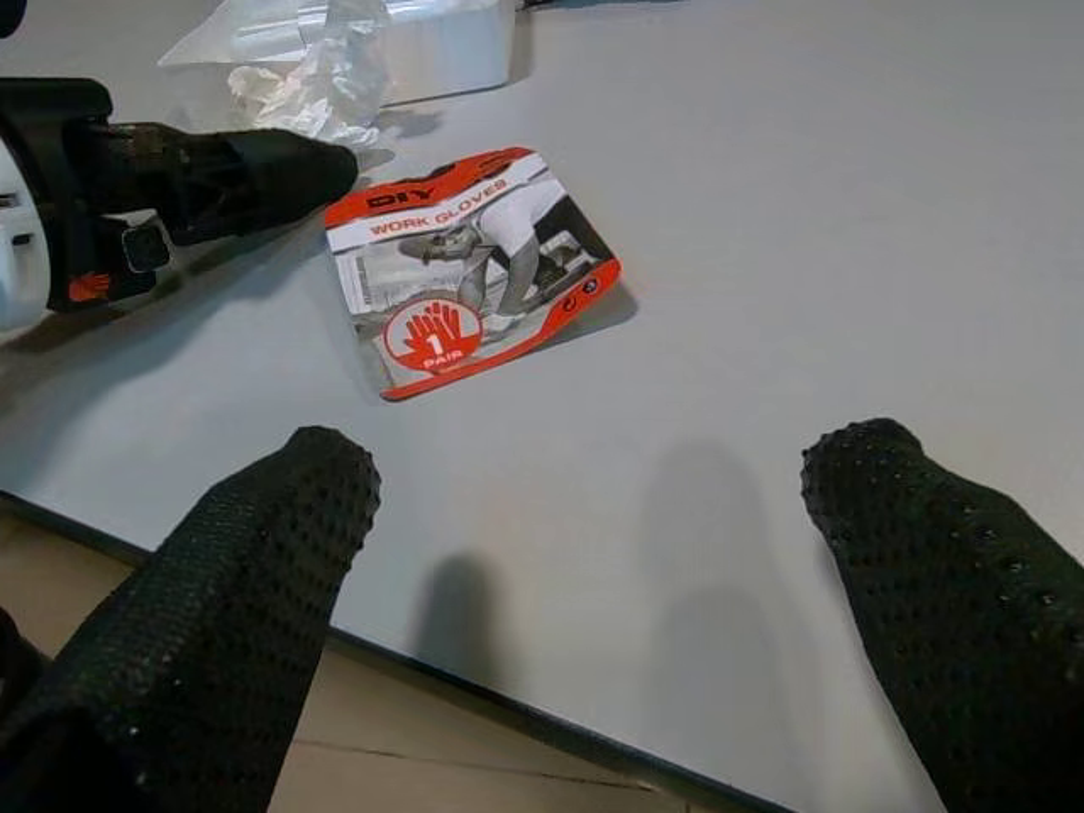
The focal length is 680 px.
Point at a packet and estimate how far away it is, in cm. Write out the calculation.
Position in the image: (468, 261)
Edges: (347, 308), (587, 220)
Span in pixels = sqrt((587 - 347)^2 + (308 - 220)^2) = 256 px
Real span: about 7.1 cm
Distance = focal length * real span / span in pixels = 680 * 7.1 / 256 = 18.9 cm
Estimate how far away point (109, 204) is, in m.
0.184
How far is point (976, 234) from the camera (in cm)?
18.3
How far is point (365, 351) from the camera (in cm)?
17.9
